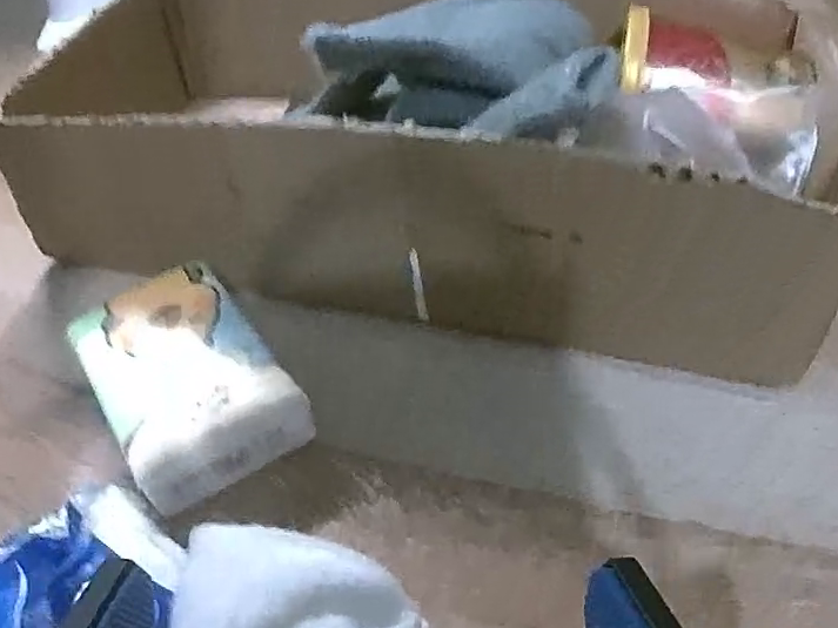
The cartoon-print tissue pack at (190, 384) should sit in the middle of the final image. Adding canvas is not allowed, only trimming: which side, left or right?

right

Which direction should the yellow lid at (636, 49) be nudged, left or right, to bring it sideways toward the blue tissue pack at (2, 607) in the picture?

left

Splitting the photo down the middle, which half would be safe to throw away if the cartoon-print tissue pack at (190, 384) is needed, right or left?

right

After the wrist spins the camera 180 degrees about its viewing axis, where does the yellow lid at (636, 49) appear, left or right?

left

